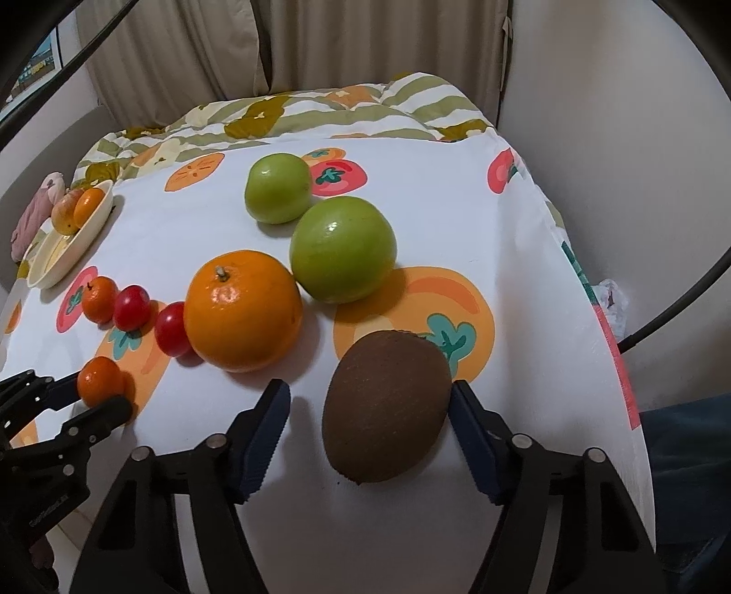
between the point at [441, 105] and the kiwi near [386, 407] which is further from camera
point at [441, 105]
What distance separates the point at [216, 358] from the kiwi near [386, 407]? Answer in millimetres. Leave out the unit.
78
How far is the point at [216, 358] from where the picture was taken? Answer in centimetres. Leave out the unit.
11.2
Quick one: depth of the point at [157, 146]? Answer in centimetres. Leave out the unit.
73.2
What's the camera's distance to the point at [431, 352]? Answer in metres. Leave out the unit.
0.108
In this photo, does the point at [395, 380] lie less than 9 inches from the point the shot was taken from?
yes
